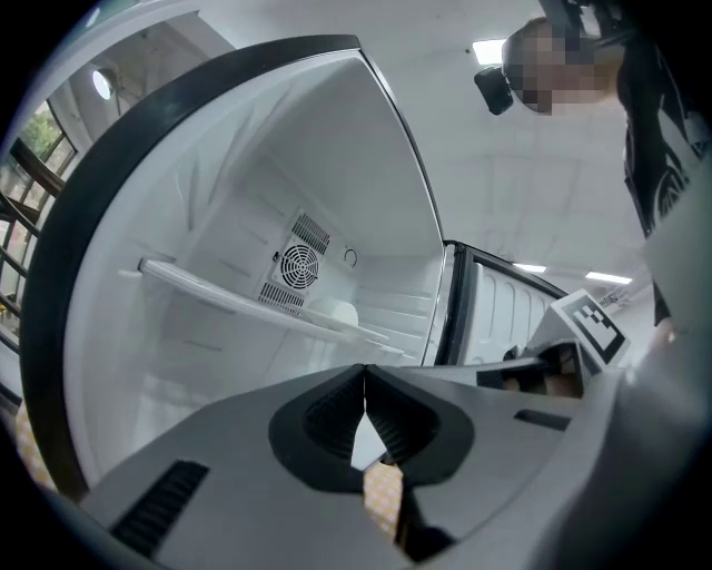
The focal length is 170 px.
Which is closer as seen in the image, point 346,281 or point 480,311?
point 480,311

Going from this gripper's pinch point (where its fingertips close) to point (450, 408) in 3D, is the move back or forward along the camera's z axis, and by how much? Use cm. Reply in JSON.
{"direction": "back", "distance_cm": 5.9}

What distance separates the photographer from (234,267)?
0.695 feet

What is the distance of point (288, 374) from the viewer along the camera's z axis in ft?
0.981

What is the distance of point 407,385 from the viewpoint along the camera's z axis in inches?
2.83

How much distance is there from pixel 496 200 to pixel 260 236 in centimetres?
39.6

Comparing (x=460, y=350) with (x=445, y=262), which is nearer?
(x=460, y=350)

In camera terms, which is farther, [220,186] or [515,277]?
[515,277]

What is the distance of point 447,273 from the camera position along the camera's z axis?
344 millimetres

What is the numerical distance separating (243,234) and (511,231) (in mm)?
480

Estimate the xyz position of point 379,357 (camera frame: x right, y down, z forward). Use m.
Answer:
(0.044, 0.150, 0.326)

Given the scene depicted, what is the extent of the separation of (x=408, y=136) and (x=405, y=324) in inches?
12.42

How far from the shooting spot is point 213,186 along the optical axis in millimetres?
114

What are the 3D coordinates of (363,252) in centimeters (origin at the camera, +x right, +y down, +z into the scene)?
(1.3, -8.6, 44.1)

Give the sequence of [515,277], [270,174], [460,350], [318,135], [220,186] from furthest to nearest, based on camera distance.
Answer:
[515,277], [460,350], [270,174], [318,135], [220,186]

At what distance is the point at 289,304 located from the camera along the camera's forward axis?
0.939 feet

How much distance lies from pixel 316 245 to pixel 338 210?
0.084m

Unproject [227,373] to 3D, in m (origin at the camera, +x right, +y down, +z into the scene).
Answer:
(-0.204, 0.139, 0.206)

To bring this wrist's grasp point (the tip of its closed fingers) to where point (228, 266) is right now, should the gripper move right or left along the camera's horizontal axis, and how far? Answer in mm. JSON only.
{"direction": "left", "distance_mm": 193}

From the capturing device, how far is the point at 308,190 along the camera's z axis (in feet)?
0.938

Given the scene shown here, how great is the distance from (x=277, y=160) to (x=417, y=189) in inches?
9.25

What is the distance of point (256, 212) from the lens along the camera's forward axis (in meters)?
0.229

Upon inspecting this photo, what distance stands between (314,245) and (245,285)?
0.152 m

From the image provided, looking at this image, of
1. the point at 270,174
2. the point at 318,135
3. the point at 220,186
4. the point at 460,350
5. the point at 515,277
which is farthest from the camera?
the point at 515,277

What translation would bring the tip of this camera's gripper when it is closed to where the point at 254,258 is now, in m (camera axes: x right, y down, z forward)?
(-0.169, -0.093, 0.126)

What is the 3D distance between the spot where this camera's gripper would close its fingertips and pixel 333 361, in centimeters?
30.4

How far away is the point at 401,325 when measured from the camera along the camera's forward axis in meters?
0.334
